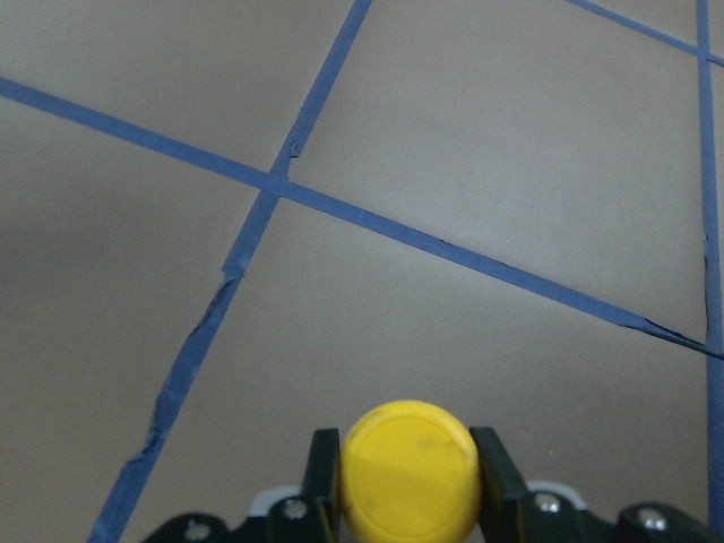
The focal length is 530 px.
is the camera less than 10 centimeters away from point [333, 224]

No.

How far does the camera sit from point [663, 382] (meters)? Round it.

Approx. 0.27 meters.

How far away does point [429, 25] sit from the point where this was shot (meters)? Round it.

Approx. 0.33 meters.

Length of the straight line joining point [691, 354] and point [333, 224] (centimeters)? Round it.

Approx. 20 centimeters.

